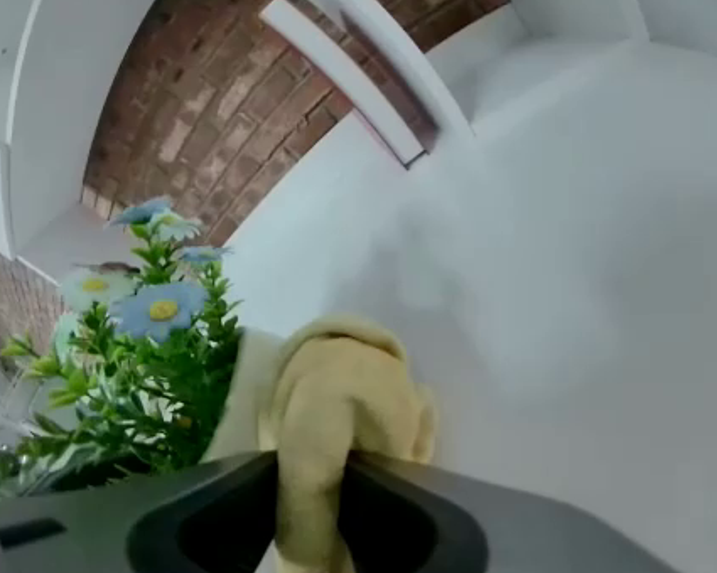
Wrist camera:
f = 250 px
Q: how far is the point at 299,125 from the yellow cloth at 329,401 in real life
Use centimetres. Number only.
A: 58.1
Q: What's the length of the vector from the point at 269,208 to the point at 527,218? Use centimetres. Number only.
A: 49.7
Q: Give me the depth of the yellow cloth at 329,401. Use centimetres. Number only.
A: 8.8
